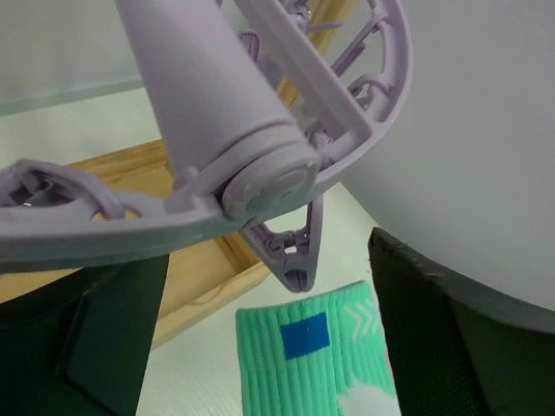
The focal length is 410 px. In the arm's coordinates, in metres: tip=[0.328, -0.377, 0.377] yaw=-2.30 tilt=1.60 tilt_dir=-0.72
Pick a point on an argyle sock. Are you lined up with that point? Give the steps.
Argyle sock: at (312, 355)
Spot straight below the gripper: (264, 239)
Error right in the image ≈ 0.033 m
Error up in the image ≈ -0.027 m
Image right, in the arm's axes = (cos(yaw), sin(yaw)) = (cos(-2.30), sin(-2.30)) = (-0.666, -0.746)
Image up, in the arm's axes = (-sin(yaw), cos(yaw)) = (0.746, -0.666)
Move = error right · image right + error up · image up = 0.033 · (-0.666, -0.746) + (-0.027) · (0.746, -0.666) = (-0.042, -0.007) m
Target = tip + move = (0.328, -0.377) + (-0.042, -0.007) = (0.286, -0.384) m
Length of the move = √((-0.042)² + (-0.007)²) = 0.043 m
Lined up (within 0.02 m)? 0.043 ≥ 0.02, so no
